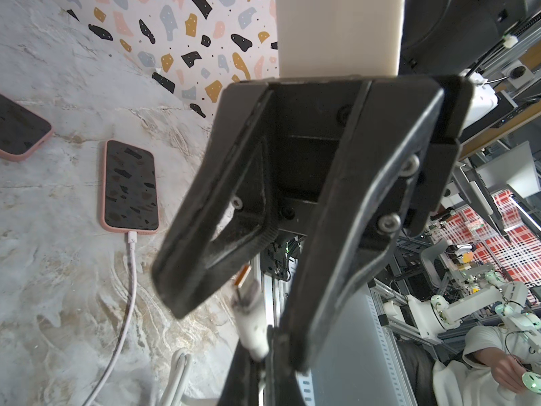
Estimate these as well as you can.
Please estimate how far the pink-cased phone at (x=131, y=187) lies from the spot at pixel (x=82, y=134).
(A) 5.2 centimetres
(B) 10.2 centimetres
Answer: (B)
In three-dimensional space, how far apart are the plug at (x=253, y=323) and the spot at pixel (x=86, y=109)?
(A) 18.0 centimetres
(B) 28.4 centimetres
(C) 11.4 centimetres
(D) 44.8 centimetres
Answer: (D)
Say the depth of the pink-cased phone at (x=131, y=187).
(A) 53.1 centimetres
(B) 33.7 centimetres
Answer: (B)
Looking at this photo, would you say the plug at (x=253, y=323) is nearer to the camera than the spot at pixel (x=82, y=134)?
(A) No
(B) Yes
Answer: (B)
How far from the camera would you say the spot at pixel (x=86, y=109) is?
(A) 35.9 centimetres
(B) 21.9 centimetres
Answer: (A)
What is the Euclidean distance between the spot at pixel (x=199, y=362) and the spot at pixel (x=73, y=156)?
(A) 31.4 centimetres
(B) 58.3 centimetres
Answer: (A)
Which sits further from the lens, the spot at pixel (x=73, y=156) or the spot at pixel (x=125, y=59)?
(A) the spot at pixel (x=125, y=59)
(B) the spot at pixel (x=73, y=156)
Answer: (A)
